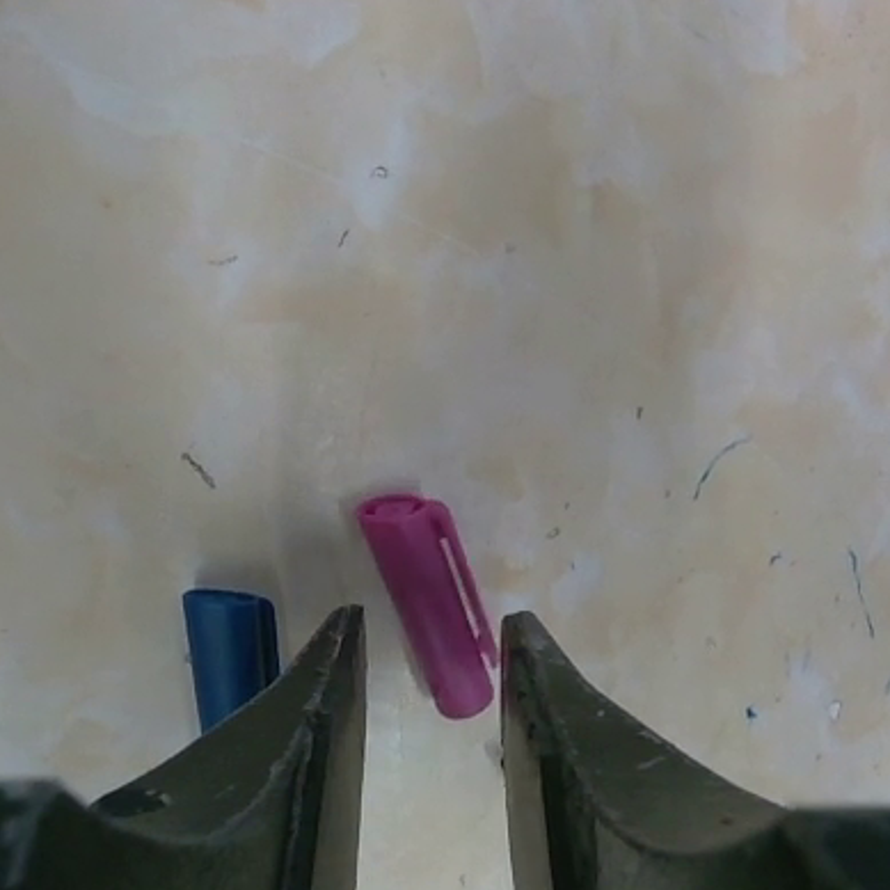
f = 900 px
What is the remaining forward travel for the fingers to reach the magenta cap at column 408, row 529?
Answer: 1.3 centimeters in the pointing direction.
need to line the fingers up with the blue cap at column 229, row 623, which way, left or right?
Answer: Pretty sure it's left.
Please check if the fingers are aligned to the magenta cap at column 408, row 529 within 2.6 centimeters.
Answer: Yes
